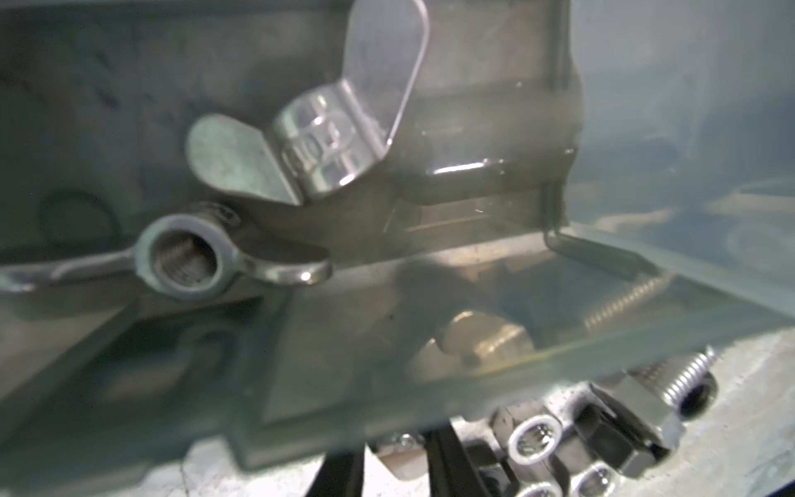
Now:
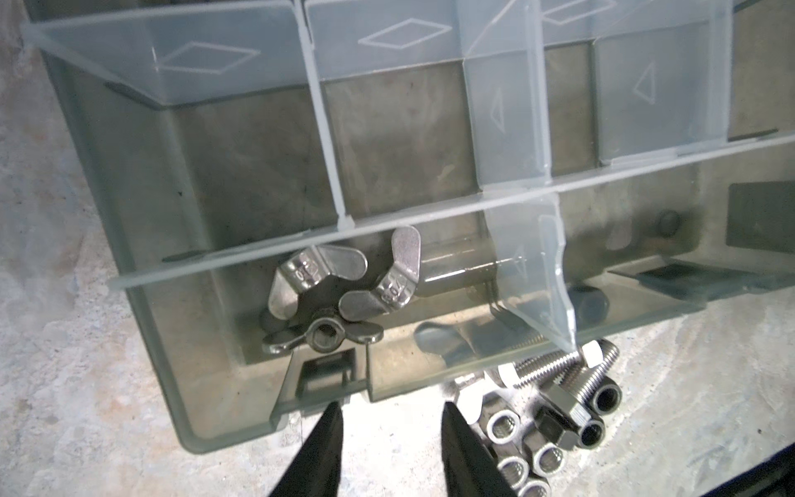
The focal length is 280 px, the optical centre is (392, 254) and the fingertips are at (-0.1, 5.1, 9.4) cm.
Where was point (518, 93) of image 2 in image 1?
out of view
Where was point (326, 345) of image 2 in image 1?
[195, 286]
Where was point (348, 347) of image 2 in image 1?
[248, 293]
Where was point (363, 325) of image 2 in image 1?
[281, 243]
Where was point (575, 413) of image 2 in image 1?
[666, 428]
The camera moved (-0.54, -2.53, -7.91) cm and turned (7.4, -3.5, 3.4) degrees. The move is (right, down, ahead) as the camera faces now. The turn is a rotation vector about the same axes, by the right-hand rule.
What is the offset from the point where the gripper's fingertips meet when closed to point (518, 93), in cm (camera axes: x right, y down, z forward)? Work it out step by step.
In image 1: out of view, so can't triangulate
Depth ≈ 10.1 cm
Right of the camera ≈ 4.6 cm
Down from the camera ≈ -5.4 cm
From the fingertips = (right, down, depth) - fingertips = (4.6, -5.4, 10.1) - (-0.1, 5.1, 9.4) = (4.7, -10.5, 0.7) cm
Is that point where the fingertips would close? no
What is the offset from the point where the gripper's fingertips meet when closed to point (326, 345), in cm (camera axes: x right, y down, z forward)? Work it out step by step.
In image 1: (195, 286)
Lens distortion: small
With the camera's turn undone = (195, 286) rotated by (-7.4, 3.5, -3.4) degrees = (218, 332)
Parallax in x = 218 - 326 = -108 px
Pixels from centre = 218 - 392 = -174 px
Depth = (focal length × move right - pixels from centre × move ahead) / parallax = (280 × (-0.54) - (-174) × (-7.91)) / (-108) = (-151.2 - 1376.34) / (-108) = -1527.54 / (-108) = 14.1 cm
Right of the camera ≈ -3.3 cm
Down from the camera ≈ 4.3 cm
From the fingertips = (right, down, depth) - fingertips = (-3.3, 4.3, 14.1) - (-0.1, 5.1, 9.4) = (-3.2, -0.8, 4.7) cm
Is that point where the fingertips would close? no
